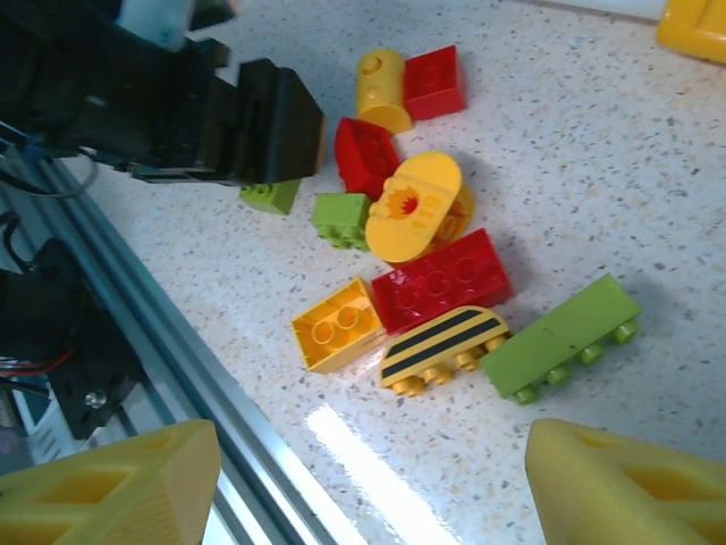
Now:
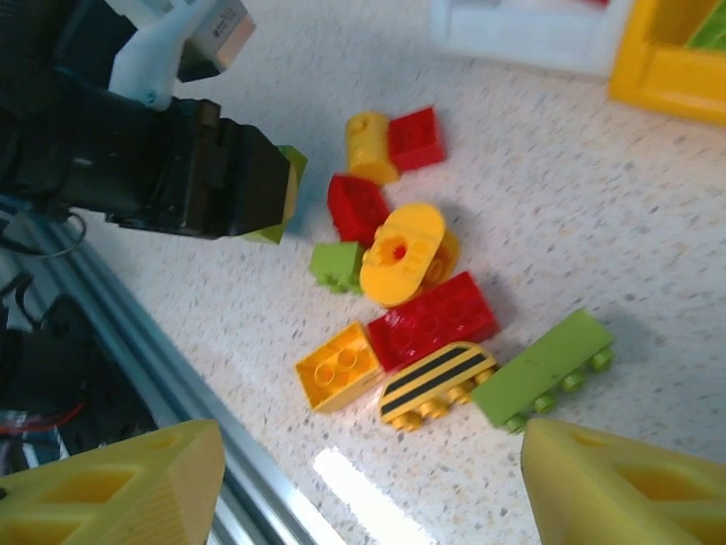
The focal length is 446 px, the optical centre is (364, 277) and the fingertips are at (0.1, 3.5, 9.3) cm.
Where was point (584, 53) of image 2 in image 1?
out of view
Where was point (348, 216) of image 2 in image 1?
[356, 165]
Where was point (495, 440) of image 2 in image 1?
[500, 410]
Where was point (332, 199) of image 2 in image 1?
[339, 145]
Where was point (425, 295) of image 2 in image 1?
[435, 254]
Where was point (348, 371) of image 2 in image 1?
[348, 331]
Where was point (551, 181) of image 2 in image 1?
[582, 135]
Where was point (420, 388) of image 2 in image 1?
[424, 353]
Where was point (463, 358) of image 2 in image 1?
[473, 323]
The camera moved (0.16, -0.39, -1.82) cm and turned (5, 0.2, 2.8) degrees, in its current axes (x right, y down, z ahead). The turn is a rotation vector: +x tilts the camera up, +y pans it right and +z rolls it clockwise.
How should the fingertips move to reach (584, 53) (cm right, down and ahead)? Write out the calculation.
Match in image 1: out of view, so can't triangulate
Depth by eye ~ 23.5 cm
Right of the camera ~ 11.8 cm
Down from the camera ~ -11.9 cm
From the fingertips = (right, down, depth) - fingertips = (11.8, -11.9, 23.5) - (0.1, 3.5, 9.3) = (11.7, -15.4, 14.2) cm
Between the fingers? no
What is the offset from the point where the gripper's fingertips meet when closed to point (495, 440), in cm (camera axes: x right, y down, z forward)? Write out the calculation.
Match in image 1: (500, 410)
Lens distortion: small
With the camera's turn undone = (500, 410) rotated by (-5, -0.2, -2.8) degrees = (510, 446)
Parallax in x = 510 - 495 = 15 px
Pixels from centre = 510 - 364 = 146 px
Depth = (focal length * move right - pixels from centre * move ahead) / parallax = (446 * 0.16 - 146 * (-1.82)) / 15 = (71.36 - (-265.72)) / 15 = 337.08 / 15 = 22.5 cm
Right of the camera = (x - centre x) * depth / focal length = (495 - 364) * 22.5 / 446 = 6.6 cm
Down from the camera = (y - centre y) * depth / focal length = (440 - 277) * 22.5 / 446 = 8.2 cm
From the fingertips = (right, down, depth) - fingertips = (6.6, 8.2, 22.5) - (0.1, 3.5, 9.3) = (6.5, 4.7, 13.2) cm
Between the fingers? no
